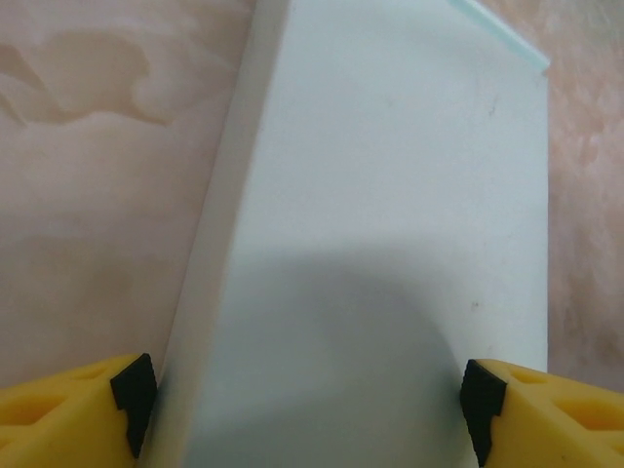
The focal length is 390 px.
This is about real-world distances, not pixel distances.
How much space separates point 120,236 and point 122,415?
44 millimetres

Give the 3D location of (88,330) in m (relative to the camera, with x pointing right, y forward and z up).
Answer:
(-0.053, 0.093, -0.023)

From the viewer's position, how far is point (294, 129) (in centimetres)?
8.3

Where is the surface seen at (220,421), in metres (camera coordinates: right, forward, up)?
(-0.015, 0.068, -0.033)

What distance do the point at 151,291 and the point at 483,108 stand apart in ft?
0.351

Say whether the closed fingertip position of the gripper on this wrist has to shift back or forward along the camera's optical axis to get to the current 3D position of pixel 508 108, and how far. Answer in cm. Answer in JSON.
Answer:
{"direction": "forward", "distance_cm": 2.3}

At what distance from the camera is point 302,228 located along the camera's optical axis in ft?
0.264

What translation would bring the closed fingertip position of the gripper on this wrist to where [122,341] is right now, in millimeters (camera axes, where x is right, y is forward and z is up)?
(-47, 3, 8)

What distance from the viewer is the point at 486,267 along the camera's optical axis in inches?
4.13

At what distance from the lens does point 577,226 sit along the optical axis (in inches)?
8.57

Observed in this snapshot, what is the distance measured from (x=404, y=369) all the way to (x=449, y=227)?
3.8cm

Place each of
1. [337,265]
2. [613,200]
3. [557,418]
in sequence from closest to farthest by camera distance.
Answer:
[557,418], [337,265], [613,200]

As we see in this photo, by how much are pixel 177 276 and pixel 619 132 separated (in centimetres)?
31.4

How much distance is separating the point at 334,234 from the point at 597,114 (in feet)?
0.873

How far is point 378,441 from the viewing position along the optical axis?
3.26 inches

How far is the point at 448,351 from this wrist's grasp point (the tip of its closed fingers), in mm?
35

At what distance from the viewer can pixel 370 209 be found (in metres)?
0.089

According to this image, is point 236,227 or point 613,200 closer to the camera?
point 236,227

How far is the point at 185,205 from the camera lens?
4.32 inches

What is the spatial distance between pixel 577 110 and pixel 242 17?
0.734 ft

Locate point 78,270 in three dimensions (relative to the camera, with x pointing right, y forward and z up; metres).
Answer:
(-0.056, 0.094, -0.008)

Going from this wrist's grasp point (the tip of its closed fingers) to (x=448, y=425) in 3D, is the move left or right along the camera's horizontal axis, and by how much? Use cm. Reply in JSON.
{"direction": "right", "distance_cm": 3.4}

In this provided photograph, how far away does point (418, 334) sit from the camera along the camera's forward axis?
91mm

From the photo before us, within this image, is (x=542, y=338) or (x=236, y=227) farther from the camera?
(x=542, y=338)

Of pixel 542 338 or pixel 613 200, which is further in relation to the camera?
pixel 613 200

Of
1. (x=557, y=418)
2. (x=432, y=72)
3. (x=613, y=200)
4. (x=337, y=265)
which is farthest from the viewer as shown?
(x=613, y=200)

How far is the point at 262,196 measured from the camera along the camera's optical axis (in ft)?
0.253
